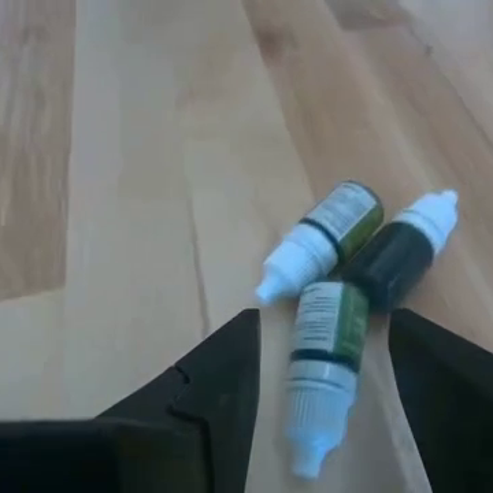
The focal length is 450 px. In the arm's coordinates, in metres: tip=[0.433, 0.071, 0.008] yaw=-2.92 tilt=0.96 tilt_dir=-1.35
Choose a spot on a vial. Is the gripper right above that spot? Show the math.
Vial: at (332, 232)
Spot straight below the gripper: (325, 332)
Error right in the image: about 0.004 m
Error up in the image: about 0.032 m
Image right, in the arm's axes = (cos(yaw), sin(yaw)) = (cos(-2.92), sin(-2.92)) = (-0.976, -0.220)
Image up, in the arm's axes = (-sin(yaw), cos(yaw)) = (0.220, -0.976)
Move = error right * image right + error up * image up = 0.004 * (-0.976, -0.220) + 0.032 * (0.220, -0.976) = (0.003, -0.032) m
New position = tip + move = (0.433, 0.071) + (0.003, -0.032) = (0.436, 0.039) m
Distance to move = sqrt(0.003^2 + (-0.032)^2) = 0.032 m
Lined up (within 0.02 m)? 0.032 >= 0.02, so no
